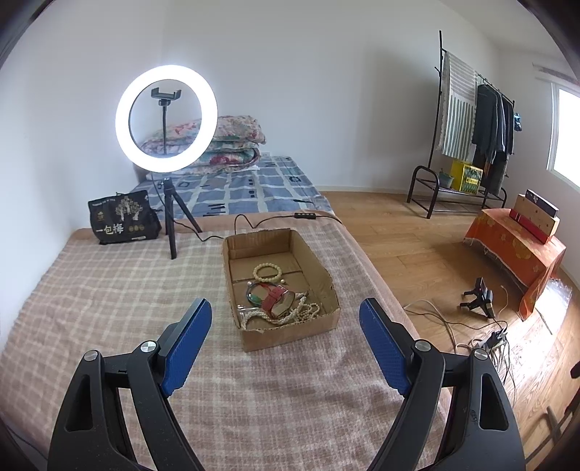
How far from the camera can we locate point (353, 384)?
268 mm

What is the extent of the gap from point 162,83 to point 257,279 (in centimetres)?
49.3

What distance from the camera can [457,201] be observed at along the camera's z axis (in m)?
1.917

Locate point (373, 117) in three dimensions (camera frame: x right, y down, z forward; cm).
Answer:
(74.6, -103.8, 157.5)

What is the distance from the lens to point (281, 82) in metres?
1.359

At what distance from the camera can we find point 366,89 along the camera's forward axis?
143.1cm

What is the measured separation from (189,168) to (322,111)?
109.3 cm

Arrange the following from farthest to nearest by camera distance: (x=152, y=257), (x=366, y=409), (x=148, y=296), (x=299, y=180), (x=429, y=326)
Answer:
(x=299, y=180), (x=429, y=326), (x=152, y=257), (x=148, y=296), (x=366, y=409)

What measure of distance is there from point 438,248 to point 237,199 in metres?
1.237

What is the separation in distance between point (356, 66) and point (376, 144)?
715mm

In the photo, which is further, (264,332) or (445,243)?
(445,243)

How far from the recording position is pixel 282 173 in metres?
1.248

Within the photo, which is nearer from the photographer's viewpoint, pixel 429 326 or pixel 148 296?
pixel 148 296

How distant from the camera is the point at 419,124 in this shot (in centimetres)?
161.3

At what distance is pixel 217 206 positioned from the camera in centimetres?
81.5

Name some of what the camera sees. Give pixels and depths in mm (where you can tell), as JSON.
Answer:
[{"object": "tangled pearl necklace", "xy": [290, 313]}, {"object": "lit ring light", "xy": [166, 118]}, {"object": "red strap", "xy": [277, 295], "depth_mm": 343}, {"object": "checked blanket", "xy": [109, 301], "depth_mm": 366}, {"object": "black snack bag", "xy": [121, 217], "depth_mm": 529}, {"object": "pale bead bracelet", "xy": [267, 272]}]

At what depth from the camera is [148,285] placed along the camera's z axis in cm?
42.4

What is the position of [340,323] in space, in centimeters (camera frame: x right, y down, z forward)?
(9.8, 14.9, 37.2)
